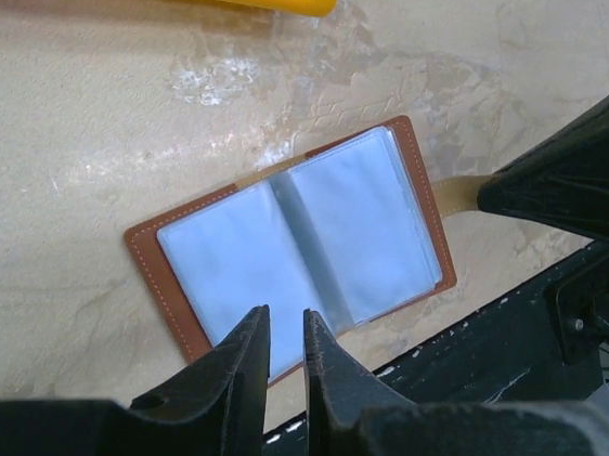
- If a marble started at the tan strip @ (x=454, y=193) and rolled straight toward the right edge of the photo, would it cross the photo's centre line?
(A) yes (B) no
- (B)
- With x increasing rightward, is the step dx from the image centre to the tan strip @ (x=454, y=193) positive?
(A) no (B) yes
- (B)
